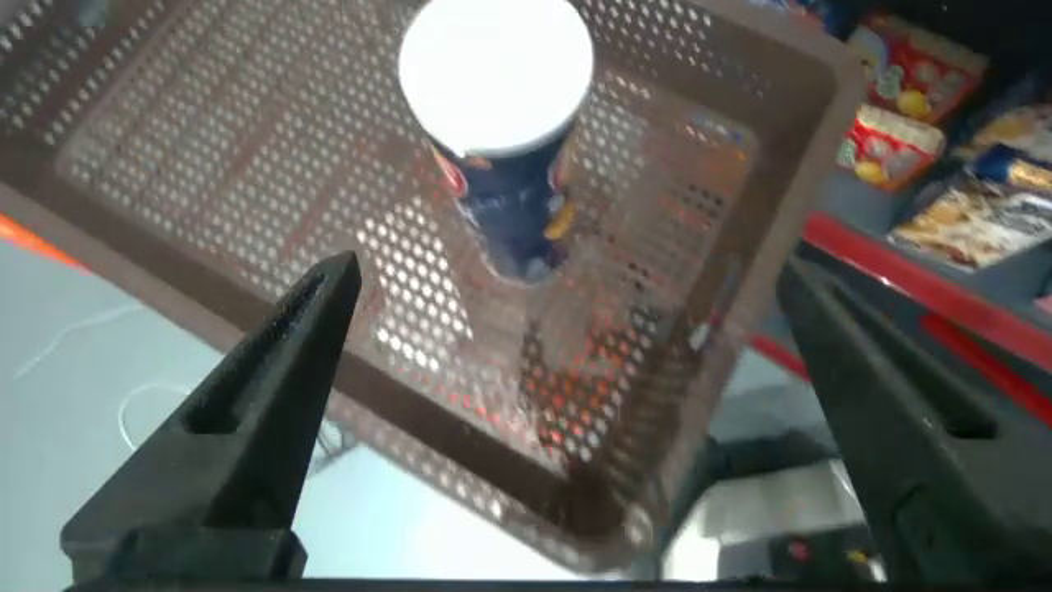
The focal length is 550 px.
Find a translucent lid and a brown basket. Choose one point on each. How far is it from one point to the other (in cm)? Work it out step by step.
Translucent lid: pixel (495, 60), depth ≈ 20.3 cm
Brown basket: pixel (214, 150), depth ≈ 42.0 cm
Offset across the image ≈ 23.3 cm
Depth offset = 42.0 - 20.3 = 21.7 cm
Distance = √(offset across the image² + depth offset²) = √(23.3² + 21.7²) = 31.8 cm
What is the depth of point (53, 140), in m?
0.40
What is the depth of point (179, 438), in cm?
7.8
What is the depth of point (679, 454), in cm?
29.1
